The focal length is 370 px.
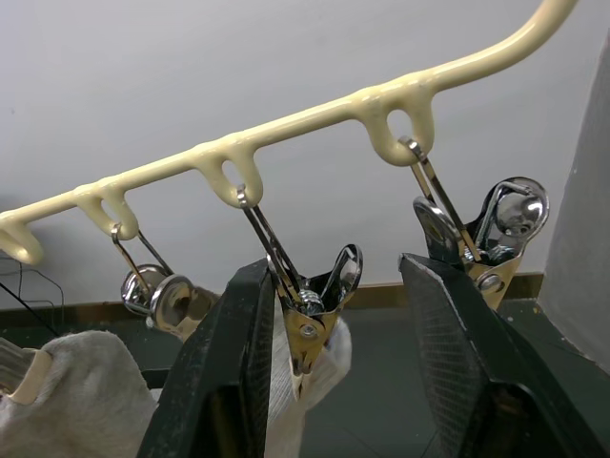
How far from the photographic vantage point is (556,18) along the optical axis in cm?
7.7

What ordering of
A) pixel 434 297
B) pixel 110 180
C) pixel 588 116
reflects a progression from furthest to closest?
pixel 588 116 → pixel 110 180 → pixel 434 297

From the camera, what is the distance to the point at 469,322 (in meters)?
0.068

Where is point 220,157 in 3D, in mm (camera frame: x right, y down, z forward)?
(-24, -19, 105)

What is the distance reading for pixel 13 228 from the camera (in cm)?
12.7

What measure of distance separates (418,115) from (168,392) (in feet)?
0.264

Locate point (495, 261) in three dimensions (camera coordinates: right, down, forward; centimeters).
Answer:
(5.6, 1.0, 10.9)

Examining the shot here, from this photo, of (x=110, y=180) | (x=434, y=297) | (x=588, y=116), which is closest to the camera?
(x=434, y=297)

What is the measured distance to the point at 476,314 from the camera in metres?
0.070

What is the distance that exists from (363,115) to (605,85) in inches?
30.43

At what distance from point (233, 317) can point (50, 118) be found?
927mm

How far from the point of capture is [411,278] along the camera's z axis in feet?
0.314

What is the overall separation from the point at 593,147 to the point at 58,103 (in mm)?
1069

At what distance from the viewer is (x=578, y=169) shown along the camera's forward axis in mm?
725

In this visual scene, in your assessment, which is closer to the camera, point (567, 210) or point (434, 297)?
point (434, 297)

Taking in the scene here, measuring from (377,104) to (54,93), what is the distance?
0.897 m

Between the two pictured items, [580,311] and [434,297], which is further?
[580,311]

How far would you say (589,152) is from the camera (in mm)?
695

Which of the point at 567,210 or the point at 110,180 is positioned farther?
the point at 567,210

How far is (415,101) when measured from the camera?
3.51 inches

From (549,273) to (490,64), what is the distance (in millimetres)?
957

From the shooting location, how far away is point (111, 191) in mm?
118

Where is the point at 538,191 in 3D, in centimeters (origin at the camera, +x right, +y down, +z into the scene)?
(6.6, -1.0, 10.5)
